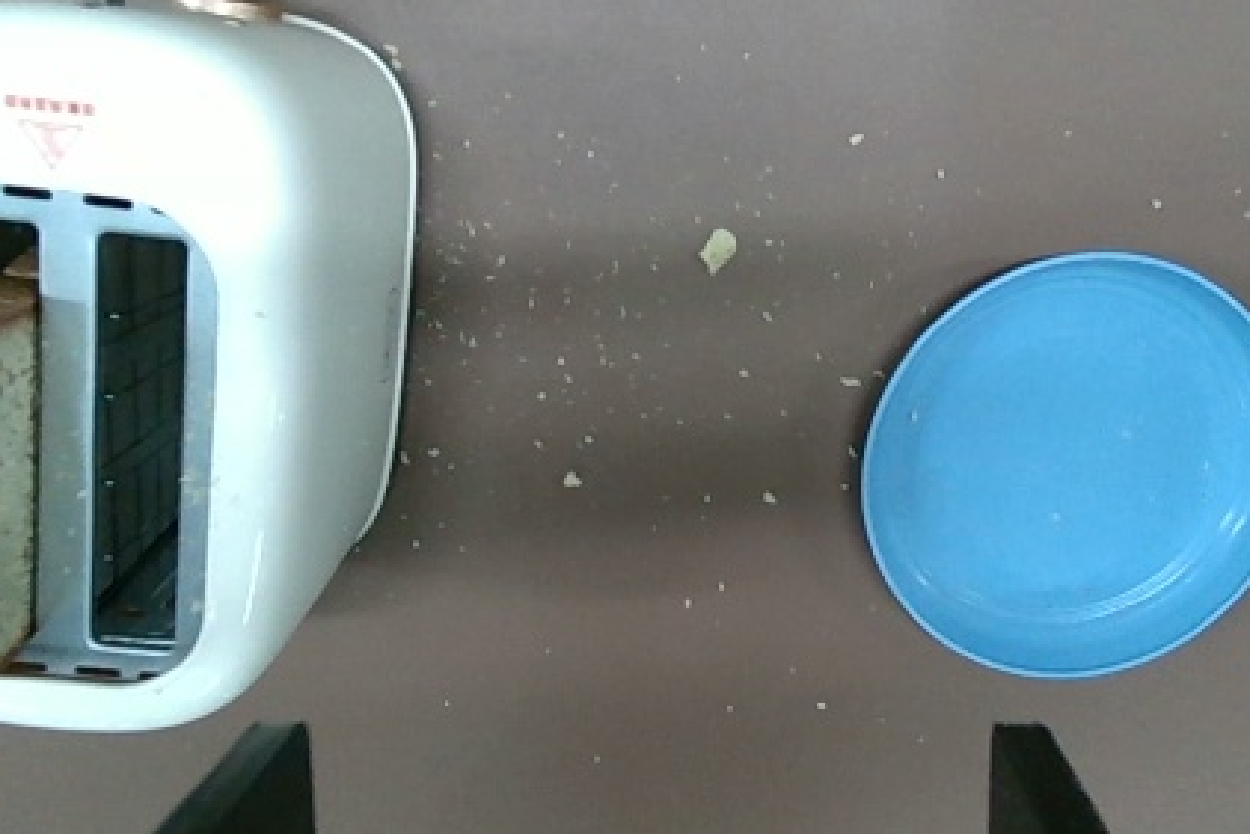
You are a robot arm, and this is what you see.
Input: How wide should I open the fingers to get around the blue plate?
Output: approximately 0.199 metres
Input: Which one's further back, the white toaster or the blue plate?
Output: the blue plate
